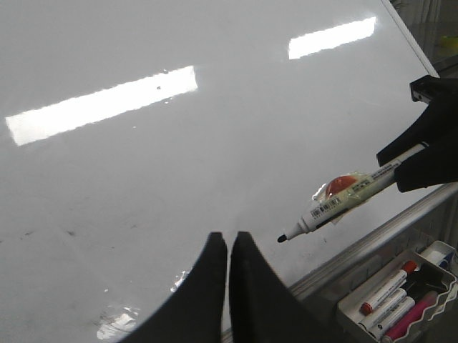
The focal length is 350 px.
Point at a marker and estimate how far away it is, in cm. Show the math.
Pixel: (351, 196)
Edges: (344, 180), (358, 205)
Span in the image = sqrt((358 - 344)**2 + (205 - 180)**2) = 29 px
Physical span ~ 2.2 cm
Depth = focal length * physical span / span in the image = 350 * 2.2 / 29 = 26.6 cm
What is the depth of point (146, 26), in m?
0.391
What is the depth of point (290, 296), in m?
0.076
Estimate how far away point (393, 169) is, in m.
0.263
